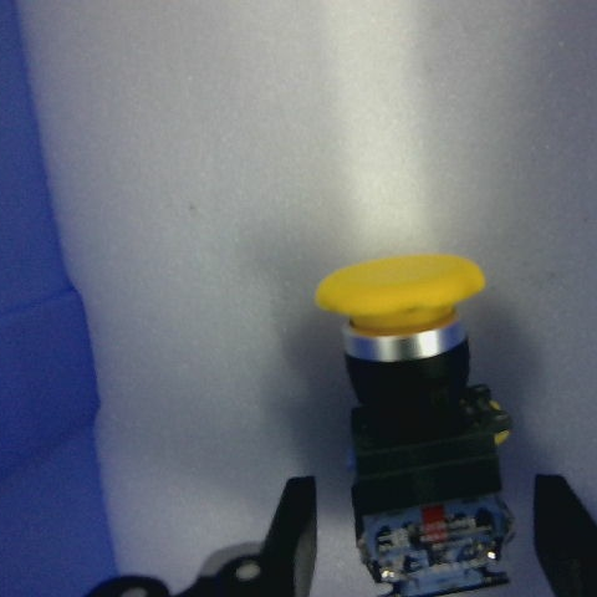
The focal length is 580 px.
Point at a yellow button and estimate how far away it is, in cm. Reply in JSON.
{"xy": [394, 295], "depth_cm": 13.7}
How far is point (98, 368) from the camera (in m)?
0.166
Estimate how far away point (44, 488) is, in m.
0.145
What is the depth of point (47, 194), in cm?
15.6
